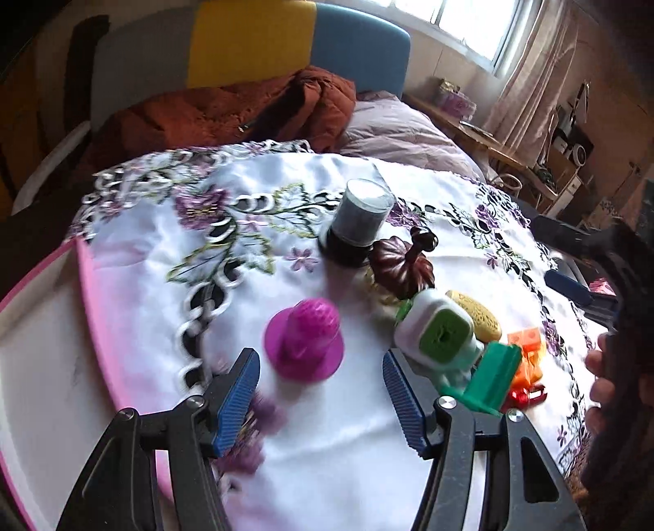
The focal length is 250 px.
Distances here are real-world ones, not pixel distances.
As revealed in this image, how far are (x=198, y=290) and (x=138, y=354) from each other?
7.1 cm

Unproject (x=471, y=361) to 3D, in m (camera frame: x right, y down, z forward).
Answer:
(0.123, 0.062, 0.171)

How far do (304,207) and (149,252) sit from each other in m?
0.163

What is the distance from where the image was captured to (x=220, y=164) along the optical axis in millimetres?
281

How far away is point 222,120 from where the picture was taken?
435 millimetres

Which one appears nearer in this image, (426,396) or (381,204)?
(426,396)

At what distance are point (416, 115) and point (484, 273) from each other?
1.693 ft

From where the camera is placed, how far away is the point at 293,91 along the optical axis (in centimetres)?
46.0

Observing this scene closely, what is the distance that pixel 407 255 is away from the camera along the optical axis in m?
0.196

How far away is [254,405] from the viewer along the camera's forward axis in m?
0.141

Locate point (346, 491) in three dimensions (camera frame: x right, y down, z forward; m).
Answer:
(0.016, 0.130, 0.118)

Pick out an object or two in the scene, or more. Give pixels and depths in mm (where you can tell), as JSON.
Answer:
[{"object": "dark brown pumpkin", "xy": [403, 269], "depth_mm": 194}, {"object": "pink-rimmed white tray", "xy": [84, 292]}, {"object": "rust jacket", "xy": [229, 110], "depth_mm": 450}, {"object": "grey-capped jar", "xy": [360, 218], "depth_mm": 197}]

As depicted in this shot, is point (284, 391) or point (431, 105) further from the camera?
point (431, 105)

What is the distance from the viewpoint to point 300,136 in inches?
18.68

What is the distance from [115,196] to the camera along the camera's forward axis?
0.690 feet

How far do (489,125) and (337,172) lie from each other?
1.499 m

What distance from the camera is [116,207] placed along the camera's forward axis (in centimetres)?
20.6

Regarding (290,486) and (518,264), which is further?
(518,264)
